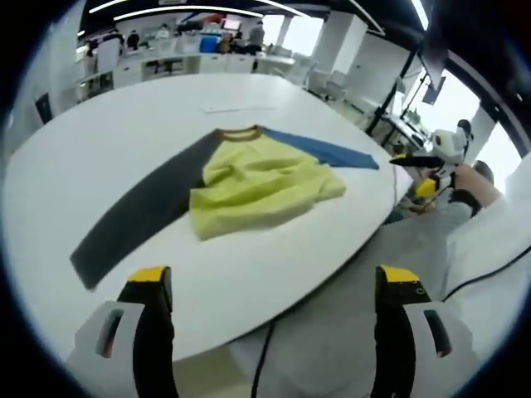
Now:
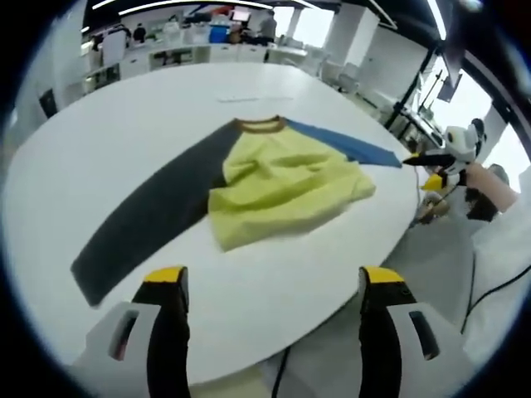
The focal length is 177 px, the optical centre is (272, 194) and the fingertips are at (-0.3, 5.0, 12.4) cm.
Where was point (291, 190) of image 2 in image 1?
[261, 190]
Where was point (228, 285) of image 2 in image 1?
[204, 269]
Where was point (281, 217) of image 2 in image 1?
[251, 212]
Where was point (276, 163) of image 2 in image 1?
[250, 167]
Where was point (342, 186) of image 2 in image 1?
[310, 187]
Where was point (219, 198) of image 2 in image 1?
[198, 197]
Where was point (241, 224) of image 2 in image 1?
[216, 218]
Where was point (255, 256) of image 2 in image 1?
[229, 246]
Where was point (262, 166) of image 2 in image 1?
[237, 170]
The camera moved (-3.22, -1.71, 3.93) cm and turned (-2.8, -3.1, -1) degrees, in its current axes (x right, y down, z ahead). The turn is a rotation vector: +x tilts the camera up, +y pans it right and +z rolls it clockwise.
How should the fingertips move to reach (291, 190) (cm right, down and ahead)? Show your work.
In image 1: (261, 190)
Lens distortion: small
Corrected for the turn = (261, 190) rotated by (2.8, 3.1, 1) degrees = (271, 181)
Shift in x = 271 − 291 = -20 px
Pixels from centre = 271 − 272 = -1 px
Depth = (focal length × move right − pixels from centre × move ahead) ÷ shift = (177 × (-3.22) − (-1) × 3.93) ÷ (-20) = (-569.94 − (-3.93)) ÷ (-20) = -566.01 ÷ (-20) = 28.3 cm
Right of the camera = (x − centre x) × depth ÷ focal length = (291 − 272) × 28.3 ÷ 177 = 3.0 cm
Down from the camera = (y − centre y) × depth ÷ focal length = (190 − 194) × 28.3 ÷ 177 = -0.6 cm
Offset = (right, down, depth) − fingertips = (3.0, -0.6, 28.3) − (-0.3, 5.0, 12.4) = (3.3, -5.6, 15.9) cm
Between the fingers? no
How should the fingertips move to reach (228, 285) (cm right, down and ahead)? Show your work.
In image 1: (204, 269)
Lens distortion: large, but it mostly cancels out here
Corrected for the turn = (204, 269) rotated by (2.8, 3.1, 1) degrees = (215, 257)
Shift in y = 257 − 285 = -28 px
Pixels from centre = 257 − 194 = 63 px
Depth = (focal length × move down − pixels from centre × move ahead) ÷ shift = (177 × (-1.71) − 63 × 3.93) ÷ (-28) = (-302.67 − 247.59) ÷ (-28) = -550.26 ÷ (-28) = 19.7 cm
Right of the camera ≈ -5.6 cm
Down from the camera ≈ 11.5 cm
Offset = (right, down, depth) − fingertips = (-5.6, 11.5, 19.7) − (-0.3, 5.0, 12.4) = (-5.3, 6.5, 7.3) cm
Between the fingers? no
